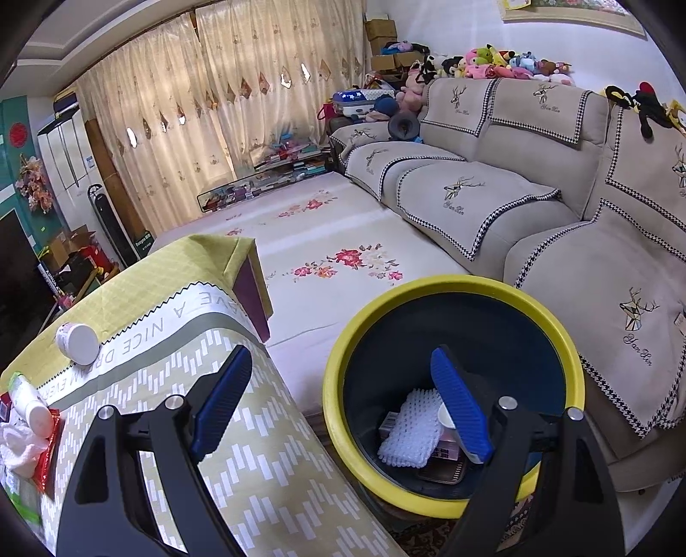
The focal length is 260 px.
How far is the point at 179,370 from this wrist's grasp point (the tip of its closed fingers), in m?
0.151

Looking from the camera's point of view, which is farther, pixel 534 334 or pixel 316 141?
pixel 316 141

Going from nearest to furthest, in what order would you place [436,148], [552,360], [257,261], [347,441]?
[347,441] → [552,360] → [257,261] → [436,148]

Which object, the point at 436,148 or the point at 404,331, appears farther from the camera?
the point at 436,148

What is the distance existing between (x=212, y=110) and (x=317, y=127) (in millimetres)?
1122

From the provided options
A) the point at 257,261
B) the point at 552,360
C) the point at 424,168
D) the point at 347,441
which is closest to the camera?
the point at 347,441

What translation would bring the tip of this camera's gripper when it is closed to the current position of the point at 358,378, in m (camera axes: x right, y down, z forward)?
(0.016, 0.058, 0.114)

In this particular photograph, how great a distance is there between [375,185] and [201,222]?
5.092 ft

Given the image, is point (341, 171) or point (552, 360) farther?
point (341, 171)

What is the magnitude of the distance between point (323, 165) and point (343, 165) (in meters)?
0.315

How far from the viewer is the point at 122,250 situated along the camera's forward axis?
5.926 ft

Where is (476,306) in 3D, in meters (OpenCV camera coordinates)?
(0.152, 0.030, 0.268)

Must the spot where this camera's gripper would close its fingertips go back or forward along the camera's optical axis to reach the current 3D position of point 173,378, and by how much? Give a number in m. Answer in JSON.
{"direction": "forward", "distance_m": 0.046}

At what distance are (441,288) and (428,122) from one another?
1.881m

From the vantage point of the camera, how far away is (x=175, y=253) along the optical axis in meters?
0.303

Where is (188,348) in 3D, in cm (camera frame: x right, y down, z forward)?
(-13.3, 5.9, 19.8)

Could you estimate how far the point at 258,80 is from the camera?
6.392 feet

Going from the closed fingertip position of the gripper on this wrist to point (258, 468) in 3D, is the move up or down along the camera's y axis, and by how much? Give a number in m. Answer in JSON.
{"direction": "down", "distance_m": 0.073}

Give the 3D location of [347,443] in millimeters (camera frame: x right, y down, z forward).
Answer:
(5, 116, 162)

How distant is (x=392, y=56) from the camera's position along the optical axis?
1.636 metres

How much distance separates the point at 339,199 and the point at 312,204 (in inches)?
7.37

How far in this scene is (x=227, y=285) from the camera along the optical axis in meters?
0.324

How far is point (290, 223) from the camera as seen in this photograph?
1.600 meters

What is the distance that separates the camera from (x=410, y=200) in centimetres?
115.7

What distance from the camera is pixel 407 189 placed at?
1.177 m

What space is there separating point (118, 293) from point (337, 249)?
3.450 feet

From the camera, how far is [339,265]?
116.1cm
